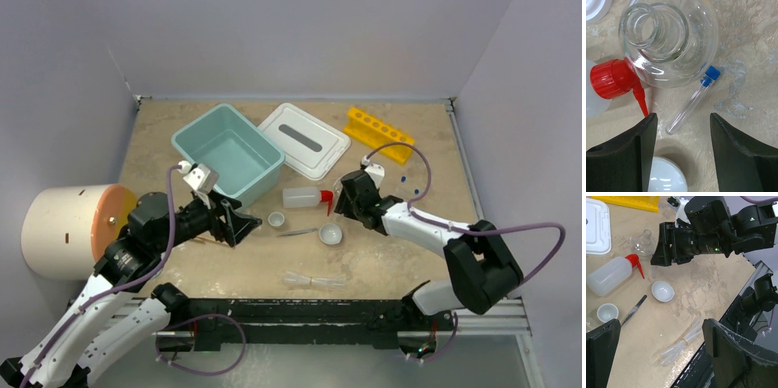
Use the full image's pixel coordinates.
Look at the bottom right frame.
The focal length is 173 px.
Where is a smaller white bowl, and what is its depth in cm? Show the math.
Position in the image: (607, 312)
Edge pixels: (597, 316), (617, 308)
Span in pixels = √((617 - 597)² + (316 - 308)²) = 22 px
Physical span ≈ 4.5 cm
Depth = focal length · physical span / span in pixels = 173 · 4.5 / 22 = 35.4 cm
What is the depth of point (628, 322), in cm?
42.0
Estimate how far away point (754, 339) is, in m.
0.537
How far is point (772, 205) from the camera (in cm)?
29.5
